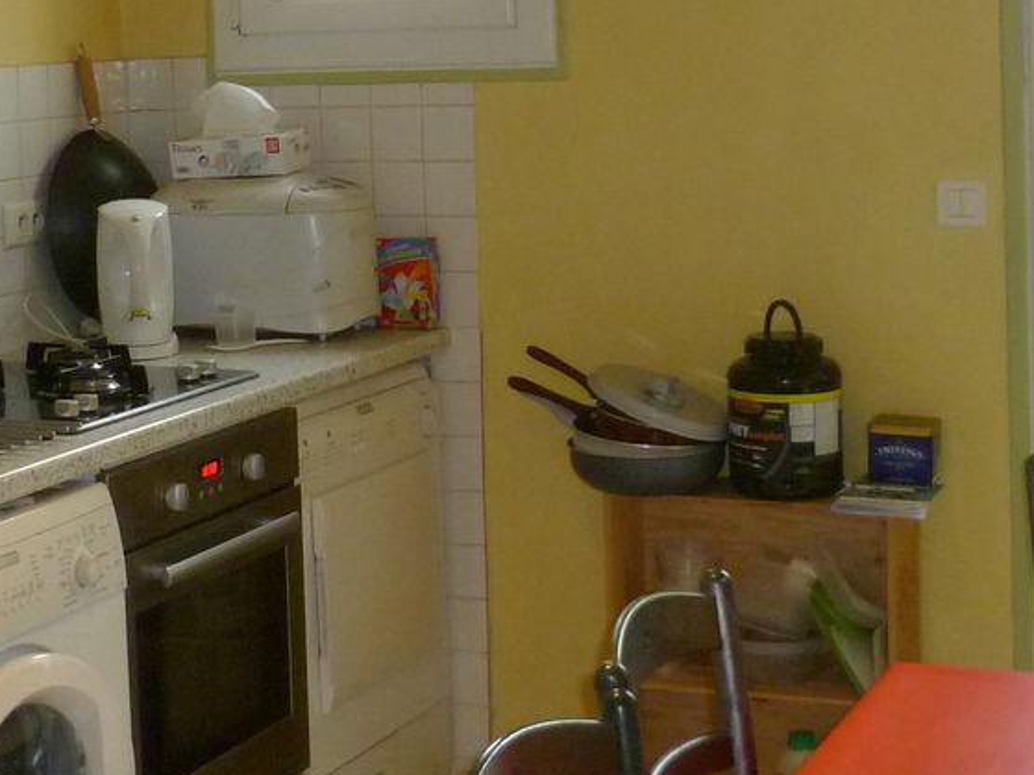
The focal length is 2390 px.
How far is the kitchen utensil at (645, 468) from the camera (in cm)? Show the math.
Opposite edges: (568, 459), (721, 471)
Physical span ≈ 25.9 cm
Apparent span = sqrt((721 - 568)^2 + (471 - 459)^2) = 153 px
Distance from the camera = focal length * physical span / apparent span = 2390 * 25.9 / 153 = 404.6 cm
